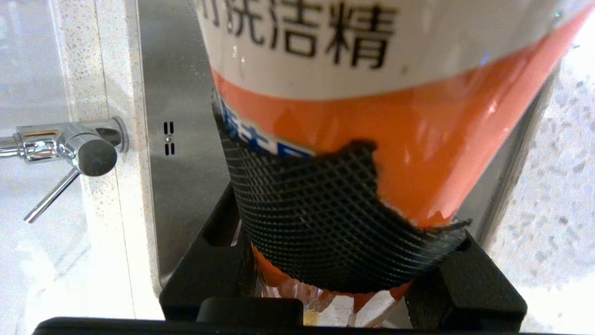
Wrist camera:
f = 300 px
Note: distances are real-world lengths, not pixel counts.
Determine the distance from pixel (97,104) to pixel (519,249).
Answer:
Roughly 503 millimeters.
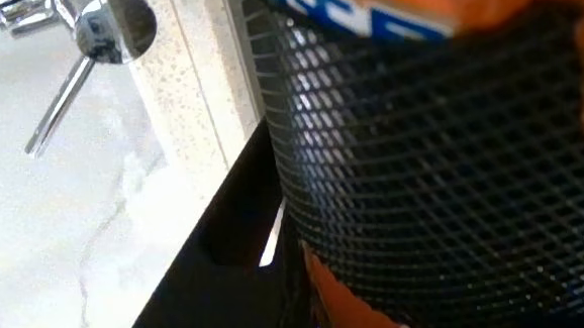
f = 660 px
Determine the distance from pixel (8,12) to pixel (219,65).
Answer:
Roughly 133 millimeters.
